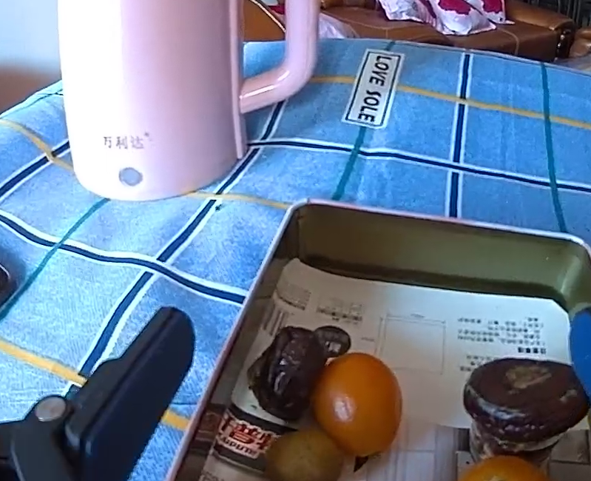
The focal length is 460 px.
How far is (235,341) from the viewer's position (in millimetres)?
160

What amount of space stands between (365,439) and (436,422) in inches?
1.59

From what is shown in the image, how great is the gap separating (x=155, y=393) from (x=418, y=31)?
2.145m

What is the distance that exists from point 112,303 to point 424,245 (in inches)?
6.38

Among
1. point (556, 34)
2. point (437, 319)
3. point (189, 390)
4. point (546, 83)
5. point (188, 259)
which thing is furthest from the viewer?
point (556, 34)

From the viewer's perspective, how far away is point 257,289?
178mm

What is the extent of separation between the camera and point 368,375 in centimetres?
16.0

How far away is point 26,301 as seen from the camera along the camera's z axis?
224mm

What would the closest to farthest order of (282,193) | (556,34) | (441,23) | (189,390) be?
(189,390) → (282,193) → (441,23) → (556,34)

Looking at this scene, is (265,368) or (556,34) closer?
(265,368)

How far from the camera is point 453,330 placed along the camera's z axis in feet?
0.694

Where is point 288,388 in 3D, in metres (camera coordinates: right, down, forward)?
(-0.004, 0.054, 0.159)

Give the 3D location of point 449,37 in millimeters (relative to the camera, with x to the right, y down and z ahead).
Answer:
(774, -1046, 2063)

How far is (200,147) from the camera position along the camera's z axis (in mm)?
302

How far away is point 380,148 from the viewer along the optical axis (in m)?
0.338

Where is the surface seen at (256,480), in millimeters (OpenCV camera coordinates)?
(-18, 91, 155)

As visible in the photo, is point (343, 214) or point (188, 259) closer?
point (343, 214)

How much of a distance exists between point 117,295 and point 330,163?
18.2cm

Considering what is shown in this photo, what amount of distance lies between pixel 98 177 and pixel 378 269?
0.201 meters

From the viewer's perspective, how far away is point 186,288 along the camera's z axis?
23.3 cm

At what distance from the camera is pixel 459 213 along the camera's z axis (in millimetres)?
284

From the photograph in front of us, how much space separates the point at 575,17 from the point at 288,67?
386.6 centimetres
